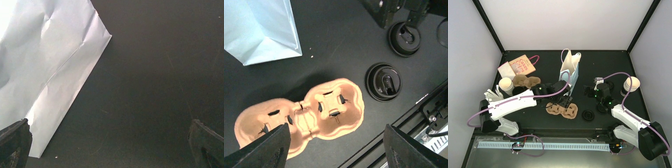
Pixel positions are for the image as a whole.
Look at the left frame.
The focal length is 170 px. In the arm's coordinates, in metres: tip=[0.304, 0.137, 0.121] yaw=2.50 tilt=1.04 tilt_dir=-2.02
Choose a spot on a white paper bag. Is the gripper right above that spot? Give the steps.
White paper bag: at (32, 52)
Going straight down, the gripper lands at: (141, 153)
Error right in the image ≈ -0.084 m
Error up in the image ≈ 0.083 m
Image right, in the arm's axes = (cos(yaw), sin(yaw)) = (cos(2.50), sin(2.50)) = (-0.801, 0.598)
Image up, in the arm's axes = (-sin(yaw), cos(yaw)) = (-0.598, -0.801)
Move = error right * image right + error up * image up = -0.084 * (-0.801, 0.598) + 0.083 * (-0.598, -0.801) = (0.018, -0.117) m
Target = tip + move = (0.304, 0.137) + (0.018, -0.117) = (0.322, 0.020) m
Distance to move = sqrt(0.018^2 + (-0.117)^2) = 0.118 m
Lined up (within 0.02 m)? 0.118 >= 0.02, so no
